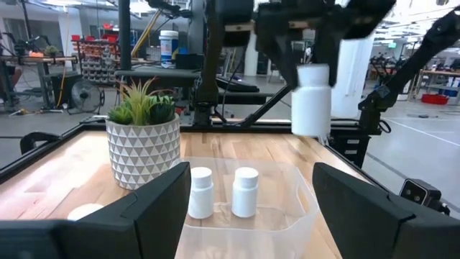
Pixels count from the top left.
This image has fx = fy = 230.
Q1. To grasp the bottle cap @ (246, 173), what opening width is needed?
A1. 3.6 cm

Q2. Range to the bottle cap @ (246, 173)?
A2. 38.1 cm

